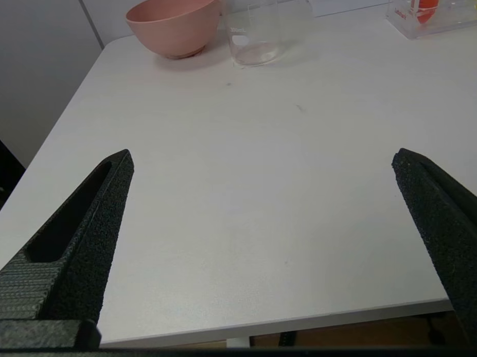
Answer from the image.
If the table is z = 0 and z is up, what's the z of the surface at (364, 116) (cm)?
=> Approximately 0.0 cm.
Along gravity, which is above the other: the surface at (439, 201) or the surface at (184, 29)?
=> The surface at (439, 201).
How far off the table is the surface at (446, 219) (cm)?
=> Approximately 13.9 cm.
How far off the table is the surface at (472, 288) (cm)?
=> Approximately 13.6 cm.
